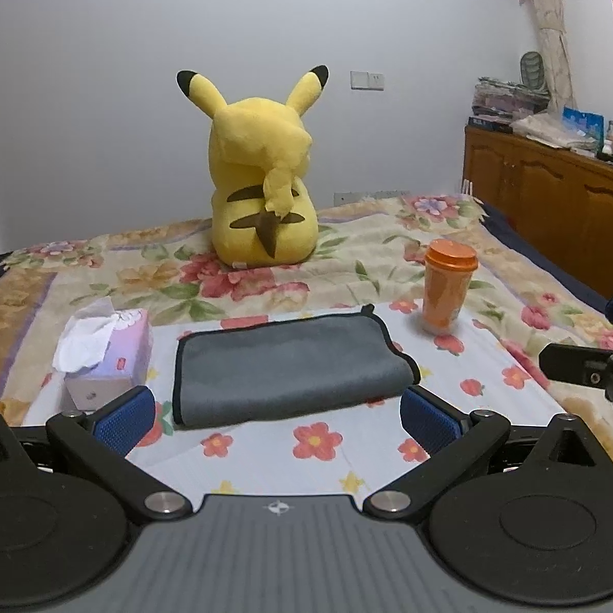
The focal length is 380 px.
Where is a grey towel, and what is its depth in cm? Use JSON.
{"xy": [275, 370], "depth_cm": 47.5}
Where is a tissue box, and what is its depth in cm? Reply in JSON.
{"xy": [92, 386], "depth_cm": 40.8}
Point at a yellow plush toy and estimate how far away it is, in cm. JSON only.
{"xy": [264, 222], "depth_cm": 73.0}
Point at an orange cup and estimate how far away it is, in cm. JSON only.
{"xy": [452, 262], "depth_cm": 48.9}
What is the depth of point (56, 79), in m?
1.278
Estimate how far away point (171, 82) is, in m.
1.421
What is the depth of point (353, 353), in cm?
50.3
